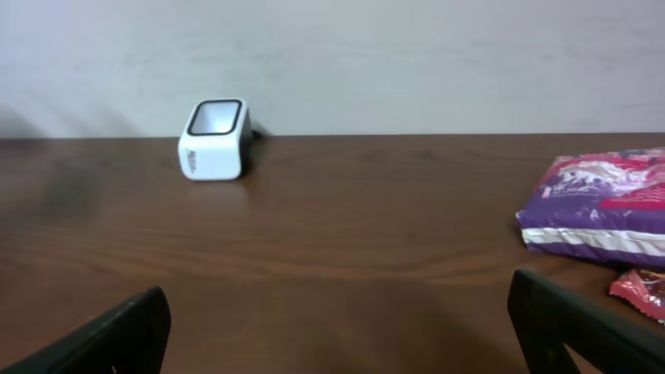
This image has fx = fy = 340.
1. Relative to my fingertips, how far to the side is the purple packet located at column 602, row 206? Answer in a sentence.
The TCP must translate sideways to align with the purple packet located at column 602, row 206, by 22.8 centimetres to the right.
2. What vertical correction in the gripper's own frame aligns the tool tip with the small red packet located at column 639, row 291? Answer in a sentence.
The up/down offset of the small red packet located at column 639, row 291 from the tool axis, in the gripper's frame, is 12.1 centimetres down.
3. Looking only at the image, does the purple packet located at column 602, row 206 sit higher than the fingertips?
Yes.
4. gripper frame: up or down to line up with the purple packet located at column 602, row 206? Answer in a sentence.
In the gripper's frame, pointing straight at the purple packet located at column 602, row 206 requires the gripper to move down.
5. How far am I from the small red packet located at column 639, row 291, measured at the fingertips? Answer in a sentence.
The small red packet located at column 639, row 291 sits 31.4 centimetres from the gripper's fingertips.
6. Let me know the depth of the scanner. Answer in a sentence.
Along the camera's viewing axis, the scanner is 46.6 centimetres out.
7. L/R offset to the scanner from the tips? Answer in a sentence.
The horizontal offset in the image from the tool tip to the scanner is 15.9 centimetres to the left.
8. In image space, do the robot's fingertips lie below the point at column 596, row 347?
No.
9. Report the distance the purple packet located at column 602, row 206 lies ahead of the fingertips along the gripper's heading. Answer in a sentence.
Measured along the approach axis, the fingertips are short of the purple packet located at column 602, row 206 by 17.8 centimetres.
